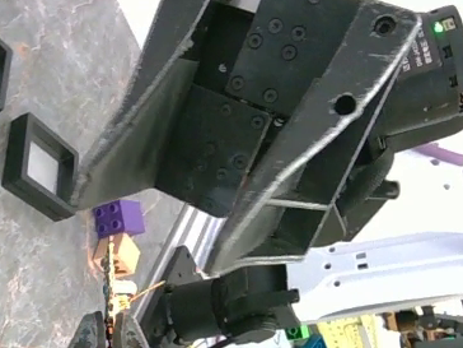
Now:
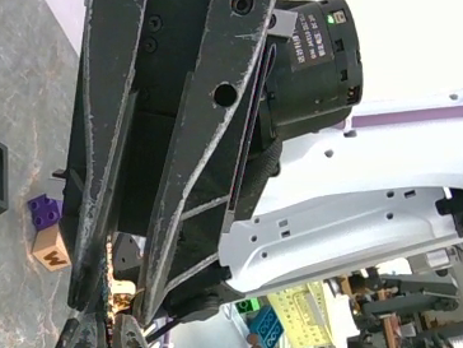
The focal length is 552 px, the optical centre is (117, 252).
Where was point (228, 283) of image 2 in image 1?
[292, 307]
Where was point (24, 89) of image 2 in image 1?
[97, 97]
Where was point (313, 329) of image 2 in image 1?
out of view
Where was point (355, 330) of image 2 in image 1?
out of view
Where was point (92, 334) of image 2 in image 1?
on the gripper
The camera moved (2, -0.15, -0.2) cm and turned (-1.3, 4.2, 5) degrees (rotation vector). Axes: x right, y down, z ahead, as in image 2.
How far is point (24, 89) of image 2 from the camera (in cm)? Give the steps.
In image 1: (97, 97)
Lens distortion: small
With the camera's turn undone = (97, 97) rotated by (1.3, -4.2, -5) degrees = (42, 87)
Disparity in x = 42 - 24 = 18 px
Pixels from centre = 42 - 117 = -75 px
Depth = (focal length * move right - pixels from centre * move ahead) / disparity = (552 * 2 - (-75) * (-0.2)) / 18 = (1104 - 15) / 18 = 1089 / 18 = 60.5 cm
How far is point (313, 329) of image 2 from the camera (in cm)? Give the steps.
In image 1: out of view, so can't triangulate
Depth by eye ≈ 108.4 cm
